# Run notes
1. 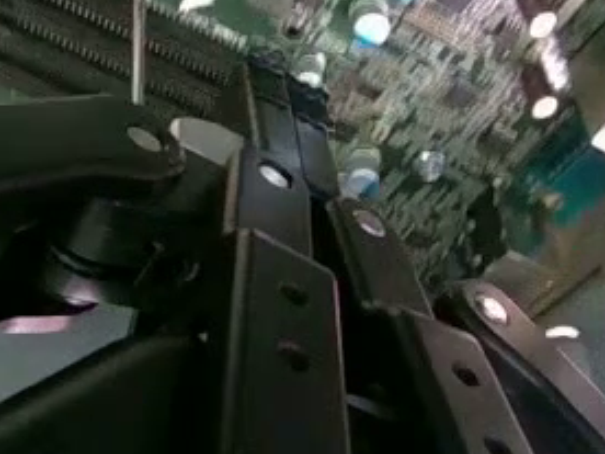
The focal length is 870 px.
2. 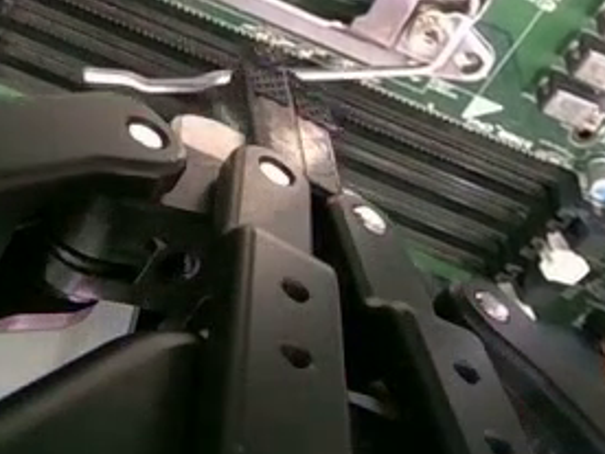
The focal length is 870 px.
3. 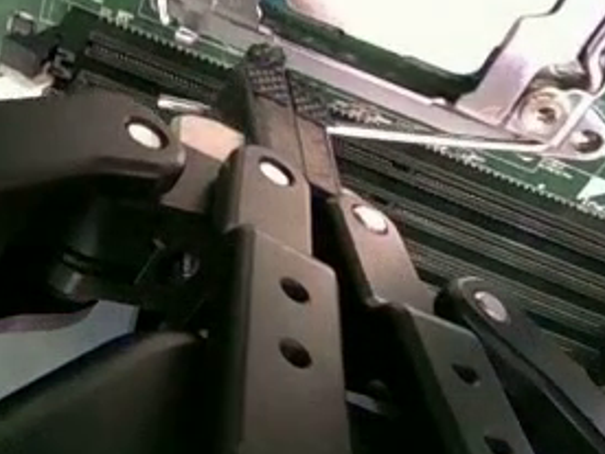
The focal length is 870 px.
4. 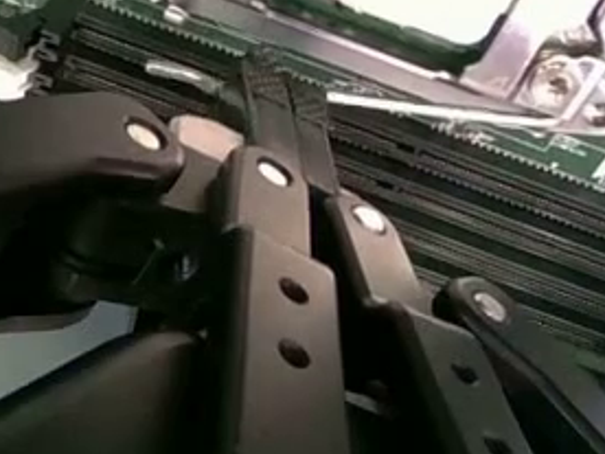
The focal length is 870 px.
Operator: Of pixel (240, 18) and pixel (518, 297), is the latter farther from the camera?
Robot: yes
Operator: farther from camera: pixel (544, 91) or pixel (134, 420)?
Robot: pixel (544, 91)
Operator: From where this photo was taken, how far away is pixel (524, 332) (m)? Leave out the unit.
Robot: 0.121
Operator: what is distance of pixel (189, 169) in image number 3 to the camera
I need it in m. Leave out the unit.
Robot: 0.117
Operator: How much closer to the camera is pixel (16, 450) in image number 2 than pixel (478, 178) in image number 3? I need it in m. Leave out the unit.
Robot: 0.118
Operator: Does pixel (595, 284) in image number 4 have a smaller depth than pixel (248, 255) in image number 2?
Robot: no
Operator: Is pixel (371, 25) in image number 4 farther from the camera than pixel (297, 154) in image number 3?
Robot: yes
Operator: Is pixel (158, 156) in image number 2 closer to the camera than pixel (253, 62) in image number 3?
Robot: yes
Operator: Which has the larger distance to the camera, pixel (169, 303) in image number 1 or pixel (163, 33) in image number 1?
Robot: pixel (163, 33) in image number 1
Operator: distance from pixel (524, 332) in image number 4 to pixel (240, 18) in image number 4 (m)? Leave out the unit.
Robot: 0.077
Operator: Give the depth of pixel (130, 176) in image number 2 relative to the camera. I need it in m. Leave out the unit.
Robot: 0.104
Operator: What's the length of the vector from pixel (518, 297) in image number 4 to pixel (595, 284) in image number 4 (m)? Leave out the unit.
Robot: 0.016
